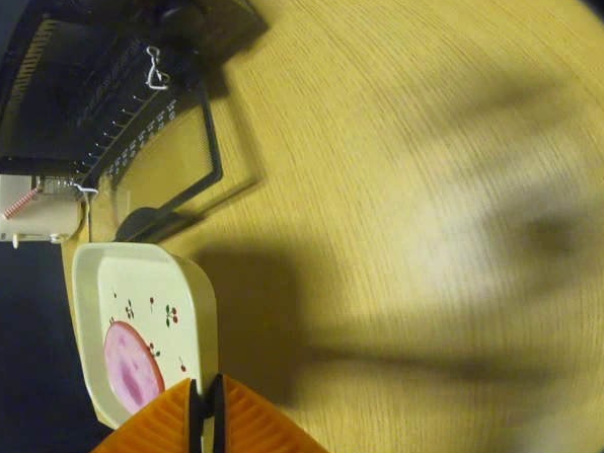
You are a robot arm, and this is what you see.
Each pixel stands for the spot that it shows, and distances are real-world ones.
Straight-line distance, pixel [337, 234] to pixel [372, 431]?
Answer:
Around 157 mm.
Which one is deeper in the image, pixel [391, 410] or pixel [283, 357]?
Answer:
Pixel [283, 357].
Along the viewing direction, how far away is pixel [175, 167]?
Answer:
Around 302 mm.
